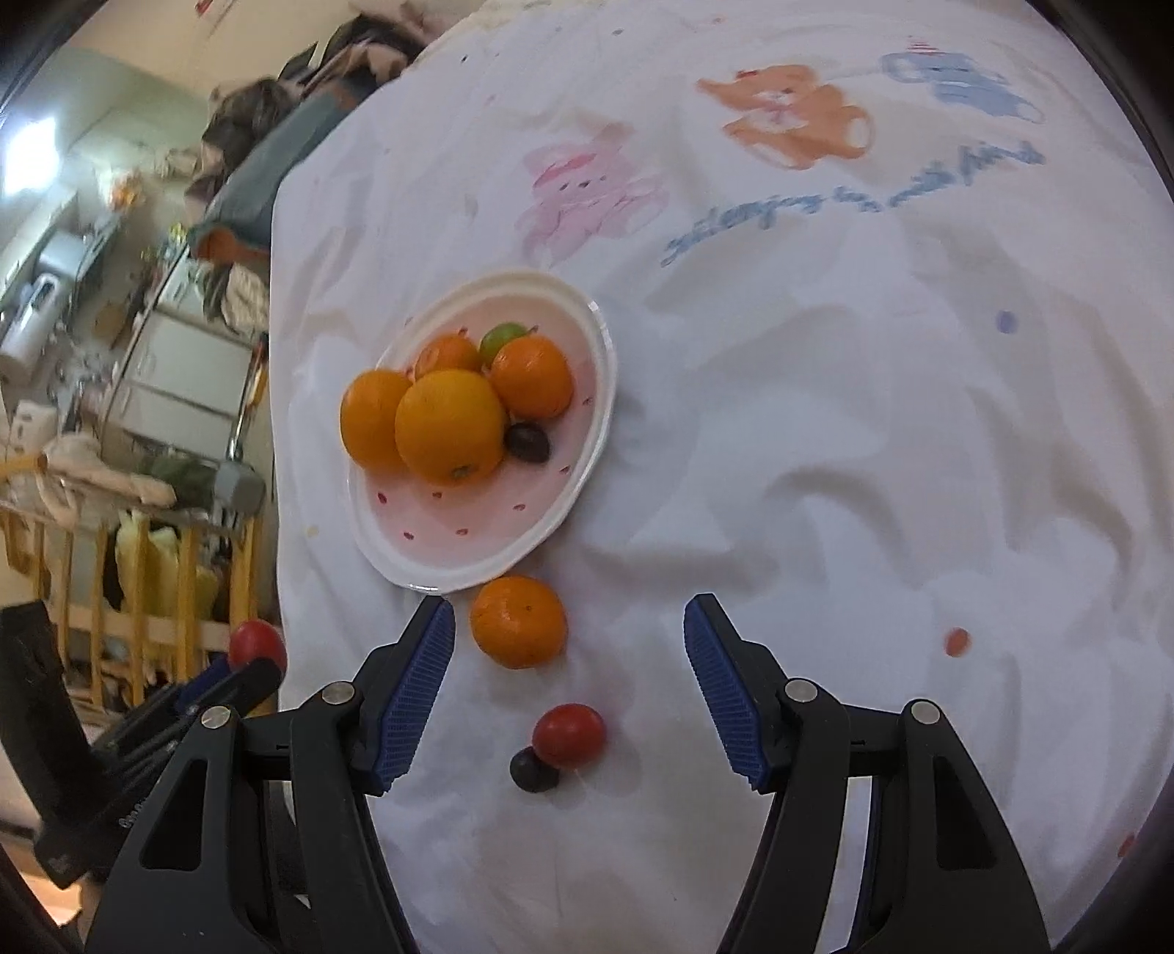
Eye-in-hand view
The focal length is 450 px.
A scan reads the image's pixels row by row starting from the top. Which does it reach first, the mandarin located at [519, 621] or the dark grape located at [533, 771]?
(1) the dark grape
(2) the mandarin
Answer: (2) the mandarin
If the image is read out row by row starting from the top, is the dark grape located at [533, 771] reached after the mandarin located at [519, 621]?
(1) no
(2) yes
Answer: (2) yes
